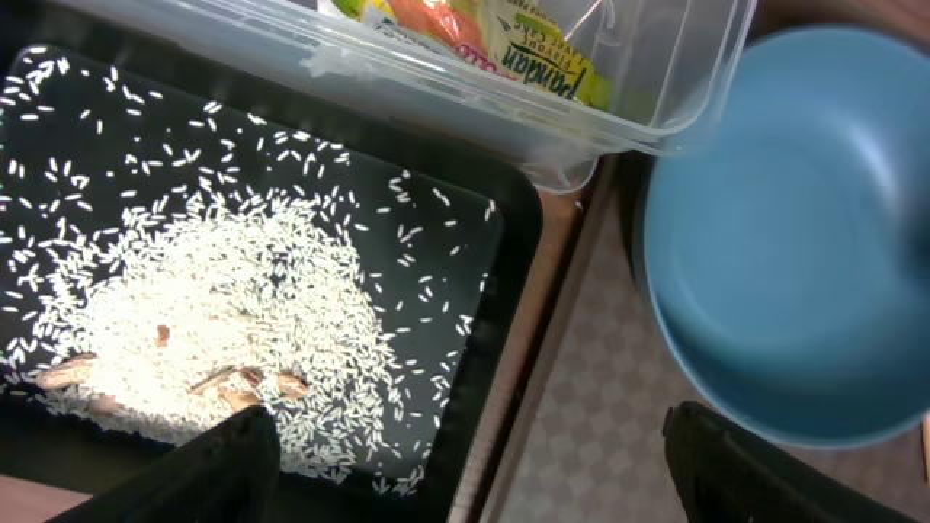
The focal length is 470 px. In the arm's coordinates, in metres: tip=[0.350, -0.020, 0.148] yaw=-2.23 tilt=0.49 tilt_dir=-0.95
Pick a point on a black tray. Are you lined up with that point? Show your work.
Black tray: pixel (60, 452)
Where the gripper would land: (422, 330)
Offset right in the picture ≈ -0.168 m
Offset up in the picture ≈ -0.054 m
Picture right, in the arm's axes = (cos(yaw), sin(yaw)) = (cos(-2.23), sin(-2.23)) = (-0.612, -0.790)
Picture up, in the arm's axes = (-sin(yaw), cos(yaw)) = (0.790, -0.612)
Move = offset right × picture right + offset up × picture up = -0.168 × (-0.612, -0.790) + (-0.054) × (0.790, -0.612) = (0.060, 0.166) m
Goal = tip + move = (0.350, -0.020) + (0.060, 0.166) = (0.410, 0.146) m
Distance to move = √(0.060² + 0.166²) = 0.177 m
Lined up (within 0.02 m)? 0.177 ≥ 0.02, so no
